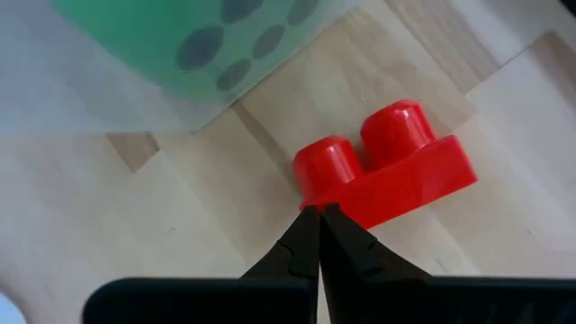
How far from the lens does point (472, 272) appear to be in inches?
5.22

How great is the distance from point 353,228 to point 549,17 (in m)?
0.131

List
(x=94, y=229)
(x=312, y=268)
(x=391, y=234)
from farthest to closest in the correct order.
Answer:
1. (x=94, y=229)
2. (x=391, y=234)
3. (x=312, y=268)

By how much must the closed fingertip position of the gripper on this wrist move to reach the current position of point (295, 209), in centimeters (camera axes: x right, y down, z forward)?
(-0.8, 0.3, 3.6)

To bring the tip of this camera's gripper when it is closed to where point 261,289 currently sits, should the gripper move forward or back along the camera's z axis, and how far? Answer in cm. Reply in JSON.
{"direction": "back", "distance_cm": 7.5}

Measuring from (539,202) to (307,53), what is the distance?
125 millimetres

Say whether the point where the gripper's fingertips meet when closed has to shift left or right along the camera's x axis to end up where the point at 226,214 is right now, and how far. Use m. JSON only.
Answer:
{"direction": "left", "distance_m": 0.043}

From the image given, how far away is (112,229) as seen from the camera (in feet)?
0.532

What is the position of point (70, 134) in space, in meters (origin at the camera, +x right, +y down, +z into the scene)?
(-0.126, -0.017, 0.165)

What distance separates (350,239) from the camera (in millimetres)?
76

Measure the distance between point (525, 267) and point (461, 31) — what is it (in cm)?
11.0

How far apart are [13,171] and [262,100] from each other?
0.158 meters

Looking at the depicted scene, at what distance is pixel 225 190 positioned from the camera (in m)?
0.151

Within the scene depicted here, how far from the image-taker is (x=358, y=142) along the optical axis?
0.456 ft

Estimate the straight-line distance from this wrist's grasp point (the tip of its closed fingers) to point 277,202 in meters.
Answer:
0.041

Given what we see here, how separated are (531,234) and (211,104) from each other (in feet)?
0.507

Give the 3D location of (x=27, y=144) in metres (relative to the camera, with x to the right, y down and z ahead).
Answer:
(-0.155, -0.012, 0.170)

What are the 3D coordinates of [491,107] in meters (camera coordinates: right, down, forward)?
(0.090, -0.026, 0.129)

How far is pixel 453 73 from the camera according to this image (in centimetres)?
13.2

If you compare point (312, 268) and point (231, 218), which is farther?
point (231, 218)

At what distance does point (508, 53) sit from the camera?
127 mm

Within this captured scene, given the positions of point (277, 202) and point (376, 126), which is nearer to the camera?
point (376, 126)

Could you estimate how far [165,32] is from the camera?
7.4 centimetres

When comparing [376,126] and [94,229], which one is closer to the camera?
[376,126]

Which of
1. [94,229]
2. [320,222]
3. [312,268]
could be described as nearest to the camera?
[312,268]

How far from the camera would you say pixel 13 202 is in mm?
172

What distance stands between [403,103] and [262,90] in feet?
0.222
